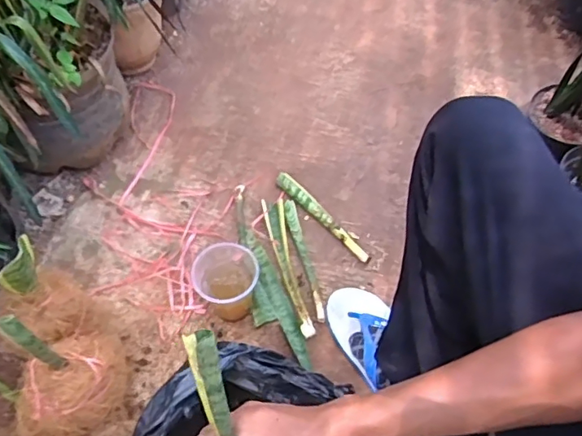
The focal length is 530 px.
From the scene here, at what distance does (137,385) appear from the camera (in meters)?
0.77

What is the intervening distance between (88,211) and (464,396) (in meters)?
0.72

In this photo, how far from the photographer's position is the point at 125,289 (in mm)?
851

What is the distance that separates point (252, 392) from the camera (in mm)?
660

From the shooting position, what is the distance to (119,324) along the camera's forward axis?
81.5 cm

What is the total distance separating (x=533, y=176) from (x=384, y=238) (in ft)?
1.46

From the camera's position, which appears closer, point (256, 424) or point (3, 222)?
point (256, 424)

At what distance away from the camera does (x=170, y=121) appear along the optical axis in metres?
1.04

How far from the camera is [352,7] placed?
4.178 feet

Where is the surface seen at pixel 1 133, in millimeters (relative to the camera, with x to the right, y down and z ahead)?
(-333, -97, 631)

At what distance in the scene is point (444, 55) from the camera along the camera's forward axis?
1170 millimetres

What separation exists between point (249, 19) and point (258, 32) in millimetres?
57

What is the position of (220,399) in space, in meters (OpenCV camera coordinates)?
(-0.055, 0.143, 0.419)

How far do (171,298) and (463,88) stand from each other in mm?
731

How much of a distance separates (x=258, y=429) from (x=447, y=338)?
246 mm

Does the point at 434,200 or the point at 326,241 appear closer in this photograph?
the point at 434,200

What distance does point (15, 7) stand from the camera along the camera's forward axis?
0.66 meters

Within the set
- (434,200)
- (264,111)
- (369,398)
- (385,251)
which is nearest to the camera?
(369,398)

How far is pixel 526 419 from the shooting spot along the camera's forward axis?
409 millimetres

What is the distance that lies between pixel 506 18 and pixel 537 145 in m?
0.91

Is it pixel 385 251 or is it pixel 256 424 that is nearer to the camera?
pixel 256 424

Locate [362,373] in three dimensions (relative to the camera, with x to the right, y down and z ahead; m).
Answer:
(0.103, 0.224, 0.754)

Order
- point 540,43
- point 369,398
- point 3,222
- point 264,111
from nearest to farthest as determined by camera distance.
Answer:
point 369,398 → point 3,222 → point 264,111 → point 540,43
